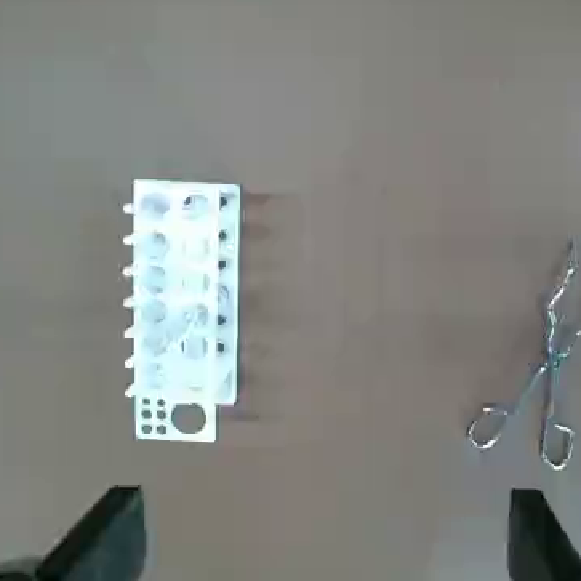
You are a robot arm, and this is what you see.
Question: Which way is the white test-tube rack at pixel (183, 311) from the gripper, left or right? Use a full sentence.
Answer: To grasp the white test-tube rack at pixel (183, 311), the jaws have to slide left.

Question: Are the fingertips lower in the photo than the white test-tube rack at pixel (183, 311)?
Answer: Yes.

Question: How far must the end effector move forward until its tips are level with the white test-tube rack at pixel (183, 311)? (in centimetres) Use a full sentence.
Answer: Ignoring sideways offset, the white test-tube rack at pixel (183, 311) is ahead of the fingertips along the gripper's pointing direction by 36.3cm.

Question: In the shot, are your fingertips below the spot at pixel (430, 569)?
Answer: No.

